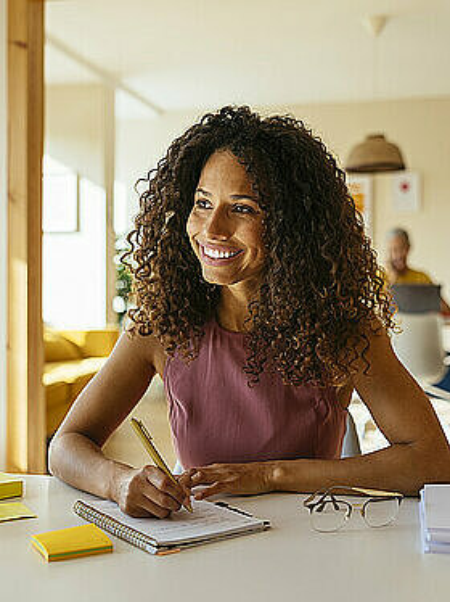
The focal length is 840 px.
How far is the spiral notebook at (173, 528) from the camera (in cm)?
114.0
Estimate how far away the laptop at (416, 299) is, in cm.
451.6
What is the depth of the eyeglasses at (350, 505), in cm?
121.6
